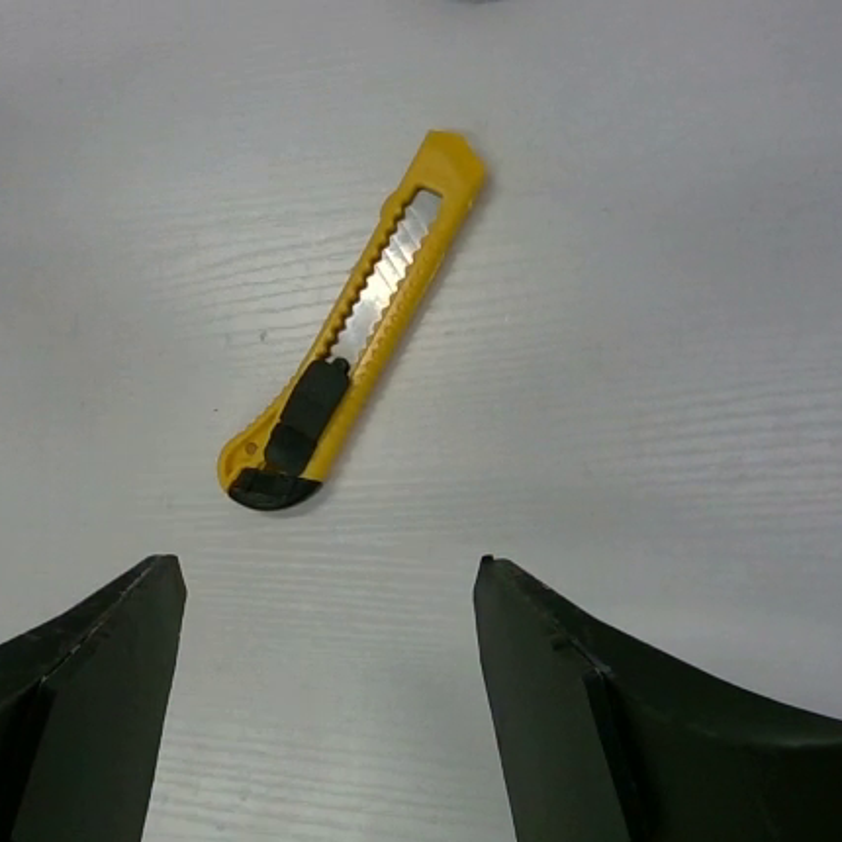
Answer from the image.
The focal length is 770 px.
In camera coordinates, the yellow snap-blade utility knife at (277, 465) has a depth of 233 mm.
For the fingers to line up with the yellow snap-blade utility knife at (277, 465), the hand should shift 15 mm left.
